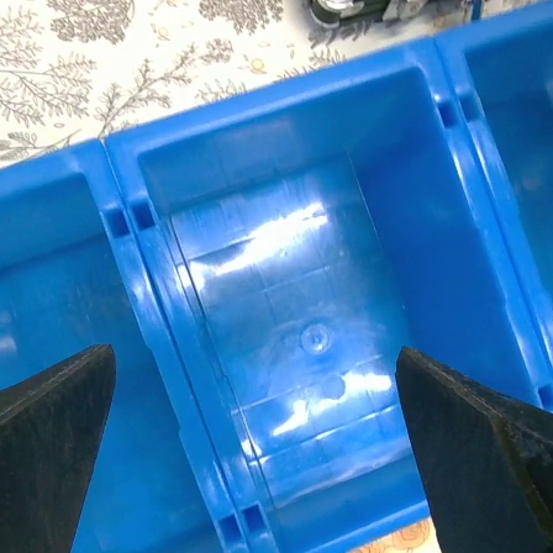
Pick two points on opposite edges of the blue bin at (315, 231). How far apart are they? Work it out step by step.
Actual size ≈ 22.0 cm
Edges: (257, 92), (407, 522)
Size in pixels = sqrt((407 - 257)^2 + (522 - 92)^2) = 455 px
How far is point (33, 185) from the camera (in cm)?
19.1
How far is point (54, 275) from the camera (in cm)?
30.0
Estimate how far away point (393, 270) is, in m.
0.32
